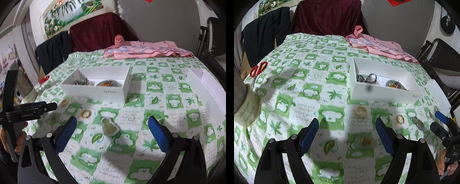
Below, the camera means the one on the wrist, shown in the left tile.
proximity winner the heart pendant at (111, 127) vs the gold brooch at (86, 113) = The heart pendant.
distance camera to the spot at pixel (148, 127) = 131 mm.
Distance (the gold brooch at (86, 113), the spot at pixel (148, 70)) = 233 mm.
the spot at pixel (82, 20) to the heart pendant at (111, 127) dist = 738 mm.
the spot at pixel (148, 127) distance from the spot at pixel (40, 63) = 1202 mm.
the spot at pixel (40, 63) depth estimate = 751 mm.
